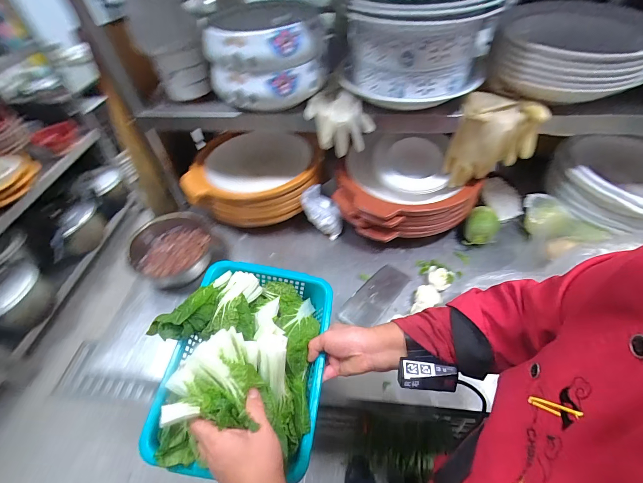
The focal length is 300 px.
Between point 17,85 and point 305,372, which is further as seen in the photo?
point 17,85

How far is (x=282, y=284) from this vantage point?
0.525 m

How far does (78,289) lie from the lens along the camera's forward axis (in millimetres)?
1643

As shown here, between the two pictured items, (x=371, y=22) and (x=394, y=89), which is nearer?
(x=371, y=22)

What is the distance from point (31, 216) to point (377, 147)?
172.2 cm

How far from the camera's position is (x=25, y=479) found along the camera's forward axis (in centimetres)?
126.3

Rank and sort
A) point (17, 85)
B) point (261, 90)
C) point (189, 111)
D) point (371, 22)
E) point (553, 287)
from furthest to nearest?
point (17, 85)
point (189, 111)
point (261, 90)
point (371, 22)
point (553, 287)

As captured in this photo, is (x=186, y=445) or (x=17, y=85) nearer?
(x=186, y=445)

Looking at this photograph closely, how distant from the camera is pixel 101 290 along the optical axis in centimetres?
174.9

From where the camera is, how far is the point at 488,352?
0.370m

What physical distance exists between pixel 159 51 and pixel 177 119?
0.138m

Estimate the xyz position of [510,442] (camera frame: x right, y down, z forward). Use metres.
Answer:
(0.160, 0.171, 0.256)

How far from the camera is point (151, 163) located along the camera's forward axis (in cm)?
83.1

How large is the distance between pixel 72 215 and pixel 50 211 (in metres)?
0.102

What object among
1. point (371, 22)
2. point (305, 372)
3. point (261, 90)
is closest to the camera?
point (305, 372)

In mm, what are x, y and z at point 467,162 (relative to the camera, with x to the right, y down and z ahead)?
(347, -188, 724)

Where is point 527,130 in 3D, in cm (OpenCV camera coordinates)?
(44.1, -23.7, 65.0)

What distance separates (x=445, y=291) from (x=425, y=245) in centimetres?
16.2

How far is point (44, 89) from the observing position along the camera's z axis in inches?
63.01

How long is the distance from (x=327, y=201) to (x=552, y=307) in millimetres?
616

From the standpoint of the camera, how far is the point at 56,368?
144.8 centimetres

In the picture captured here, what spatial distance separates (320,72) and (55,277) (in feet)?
5.657

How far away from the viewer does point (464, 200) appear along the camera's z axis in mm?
734
